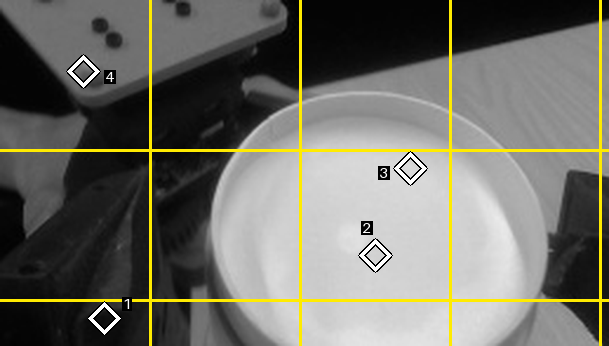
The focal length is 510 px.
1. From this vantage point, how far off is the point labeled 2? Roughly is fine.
10 centimeters
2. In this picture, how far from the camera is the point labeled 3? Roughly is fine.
11 centimeters
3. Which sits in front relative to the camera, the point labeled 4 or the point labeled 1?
the point labeled 1
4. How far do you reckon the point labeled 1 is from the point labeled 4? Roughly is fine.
8 centimeters
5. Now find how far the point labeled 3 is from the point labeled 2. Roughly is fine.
2 centimeters
